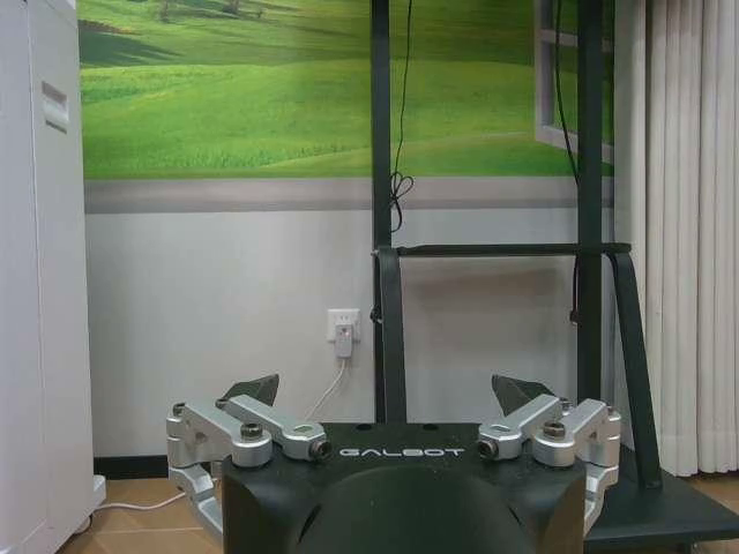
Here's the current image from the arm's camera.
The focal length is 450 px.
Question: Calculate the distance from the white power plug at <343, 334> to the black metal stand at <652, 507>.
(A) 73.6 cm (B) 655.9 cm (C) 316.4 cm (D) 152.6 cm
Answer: A

